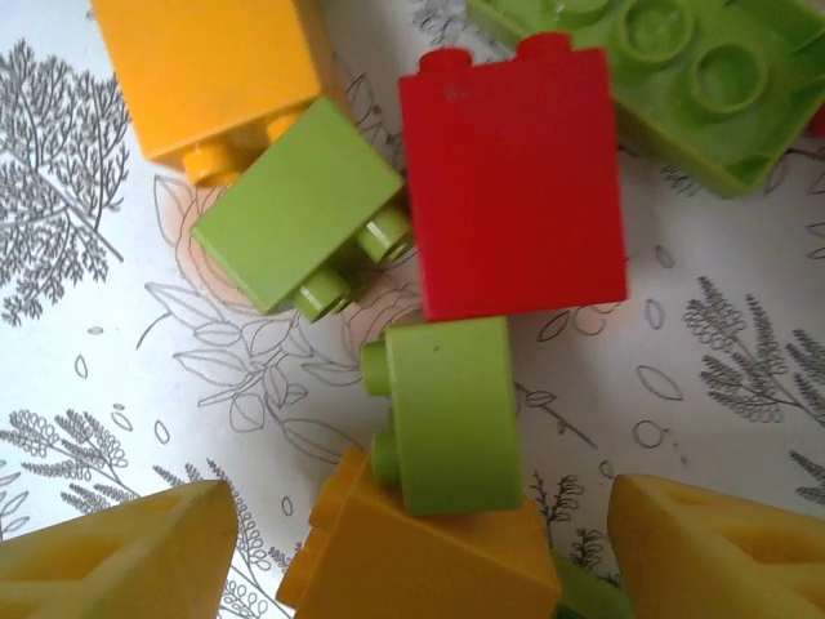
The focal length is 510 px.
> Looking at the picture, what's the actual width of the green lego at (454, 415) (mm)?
My estimate is 20 mm.
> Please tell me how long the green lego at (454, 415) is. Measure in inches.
Maybe 1.2 in.
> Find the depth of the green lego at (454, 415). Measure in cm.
Roughly 8.0 cm from the viewpoint.
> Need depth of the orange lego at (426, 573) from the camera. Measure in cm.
About 8.2 cm.
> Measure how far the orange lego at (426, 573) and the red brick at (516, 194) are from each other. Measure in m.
The distance is about 0.062 m.
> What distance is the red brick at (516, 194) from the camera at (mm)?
Approximately 76 mm.
